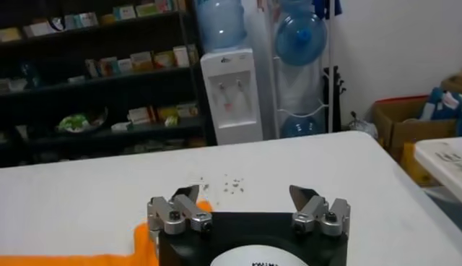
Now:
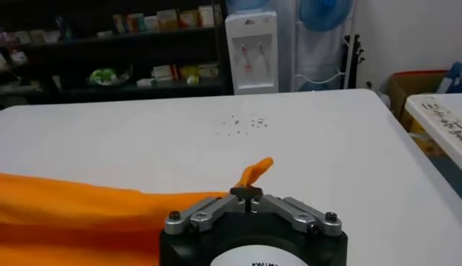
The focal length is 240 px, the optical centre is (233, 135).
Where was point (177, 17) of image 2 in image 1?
[152, 59]
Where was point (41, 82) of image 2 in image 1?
[5, 133]
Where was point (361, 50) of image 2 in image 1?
[341, 81]
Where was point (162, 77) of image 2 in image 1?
[139, 120]
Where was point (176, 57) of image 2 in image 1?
[153, 98]
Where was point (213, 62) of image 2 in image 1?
[191, 101]
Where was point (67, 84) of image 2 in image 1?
[34, 133]
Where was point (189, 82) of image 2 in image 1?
[167, 124]
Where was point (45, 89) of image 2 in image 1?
[10, 140]
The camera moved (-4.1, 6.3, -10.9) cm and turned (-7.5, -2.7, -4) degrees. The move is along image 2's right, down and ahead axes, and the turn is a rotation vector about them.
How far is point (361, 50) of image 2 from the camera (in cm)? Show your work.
Match in image 1: (341, 81)
Lens distortion: small
Corrected for the turn = (341, 81) rotated by (7.5, 2.7, 4) degrees = (364, 54)
Shift in y = 54 - 50 = 4 px, too small to triangulate
Depth: about 152.6 cm
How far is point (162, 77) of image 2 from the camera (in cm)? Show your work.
Match in image 1: (139, 120)
Lens distortion: small
Corrected for the turn = (139, 120) rotated by (7.5, 2.7, 4) degrees = (153, 82)
Shift in x = 153 - 162 = -9 px, too small to triangulate
Depth: about 186.8 cm
